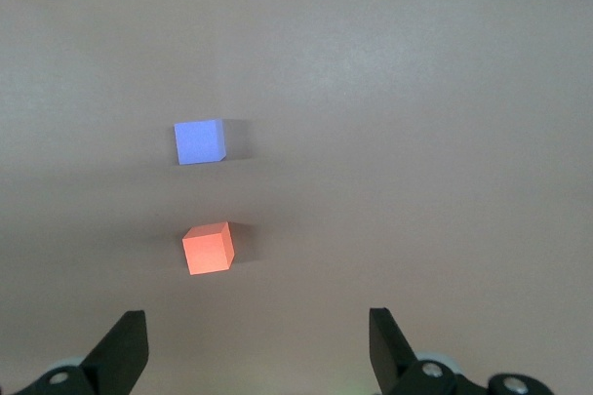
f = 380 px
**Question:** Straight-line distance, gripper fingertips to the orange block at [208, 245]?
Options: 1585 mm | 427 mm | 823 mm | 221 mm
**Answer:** 427 mm

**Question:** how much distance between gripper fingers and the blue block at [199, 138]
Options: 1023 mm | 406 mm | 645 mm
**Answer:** 406 mm

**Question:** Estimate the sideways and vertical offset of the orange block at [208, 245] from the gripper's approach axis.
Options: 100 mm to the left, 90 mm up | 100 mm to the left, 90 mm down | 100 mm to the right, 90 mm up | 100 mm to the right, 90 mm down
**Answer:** 100 mm to the left, 90 mm down

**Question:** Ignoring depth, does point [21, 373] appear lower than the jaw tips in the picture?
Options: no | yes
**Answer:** yes

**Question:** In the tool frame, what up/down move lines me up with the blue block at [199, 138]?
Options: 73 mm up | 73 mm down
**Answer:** 73 mm up

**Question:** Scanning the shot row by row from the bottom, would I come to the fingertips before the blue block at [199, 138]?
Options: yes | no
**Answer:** yes

